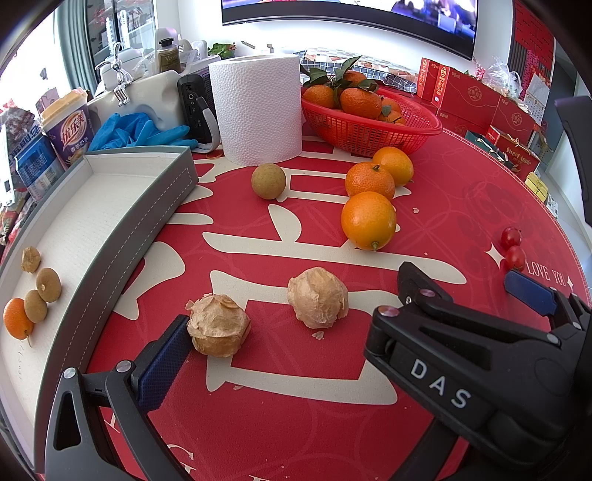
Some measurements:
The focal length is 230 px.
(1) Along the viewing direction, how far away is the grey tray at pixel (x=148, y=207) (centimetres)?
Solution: It's 12.8 cm away.
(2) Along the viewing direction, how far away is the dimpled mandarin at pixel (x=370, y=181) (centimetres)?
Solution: It's 14.2 cm away.
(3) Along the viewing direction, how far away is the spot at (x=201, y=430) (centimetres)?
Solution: It's 7.9 cm away.
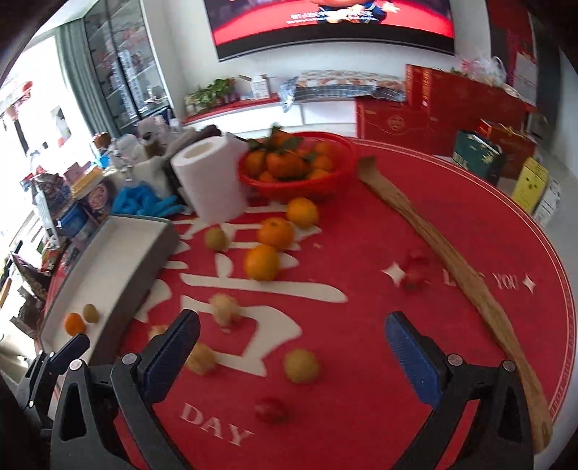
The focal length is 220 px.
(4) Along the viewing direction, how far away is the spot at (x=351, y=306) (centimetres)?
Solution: It's 18.9 cm away.
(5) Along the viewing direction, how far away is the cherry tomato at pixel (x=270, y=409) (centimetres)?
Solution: It's 12.6 cm away.
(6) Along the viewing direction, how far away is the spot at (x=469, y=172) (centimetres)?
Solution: It's 29.6 cm away.
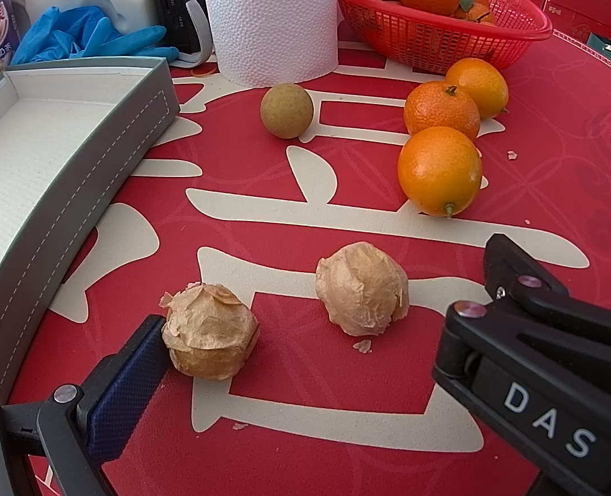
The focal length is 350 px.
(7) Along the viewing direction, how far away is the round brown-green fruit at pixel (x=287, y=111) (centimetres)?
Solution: It's 14.9 cm away.
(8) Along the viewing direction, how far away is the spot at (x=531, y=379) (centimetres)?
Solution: It's 5.1 cm away.
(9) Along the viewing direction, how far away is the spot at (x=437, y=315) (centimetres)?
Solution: It's 11.7 cm away.
